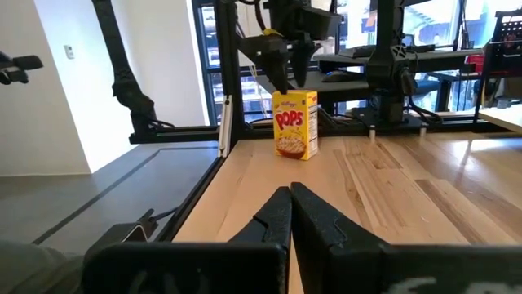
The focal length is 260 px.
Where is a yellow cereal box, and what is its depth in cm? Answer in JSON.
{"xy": [294, 105], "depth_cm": 47.5}
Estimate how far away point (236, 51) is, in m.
0.577
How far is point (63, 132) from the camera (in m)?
2.504
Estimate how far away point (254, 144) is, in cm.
60.9
